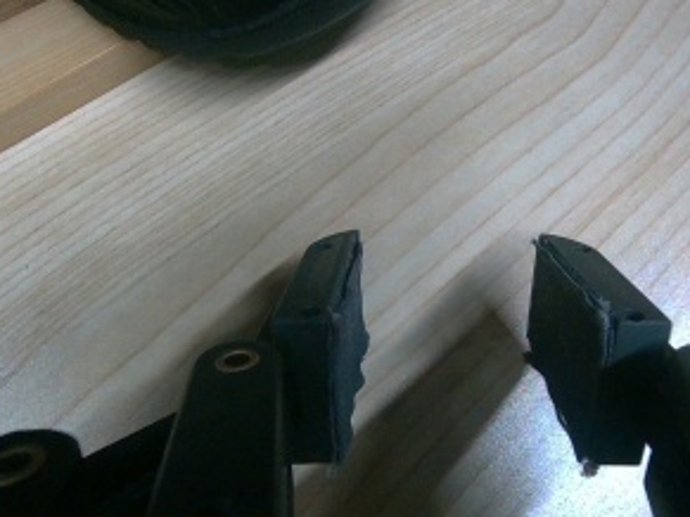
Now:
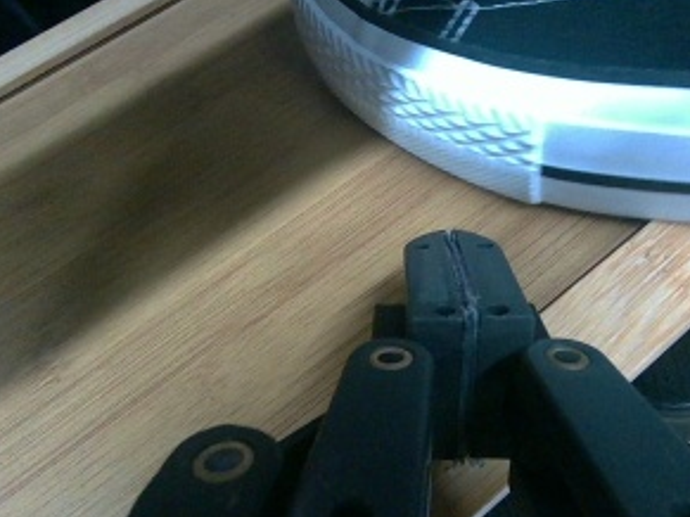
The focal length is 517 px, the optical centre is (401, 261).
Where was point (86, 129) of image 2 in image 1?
out of view
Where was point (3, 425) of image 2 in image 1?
out of view
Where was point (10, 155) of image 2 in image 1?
out of view
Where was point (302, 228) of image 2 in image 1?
out of view
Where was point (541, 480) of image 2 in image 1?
on the gripper
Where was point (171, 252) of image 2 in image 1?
out of view
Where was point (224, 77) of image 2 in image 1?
out of view
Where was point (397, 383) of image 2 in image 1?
on the gripper
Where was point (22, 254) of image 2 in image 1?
out of view
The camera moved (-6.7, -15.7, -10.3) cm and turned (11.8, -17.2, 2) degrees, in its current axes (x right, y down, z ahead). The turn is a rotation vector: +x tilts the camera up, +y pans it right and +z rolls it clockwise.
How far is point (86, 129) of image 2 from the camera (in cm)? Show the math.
In image 1: out of view, so can't triangulate
Estimated depth ≈ 16.9 cm
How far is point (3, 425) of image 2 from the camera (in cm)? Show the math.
In image 1: out of view, so can't triangulate
Estimated depth ≈ 11.8 cm
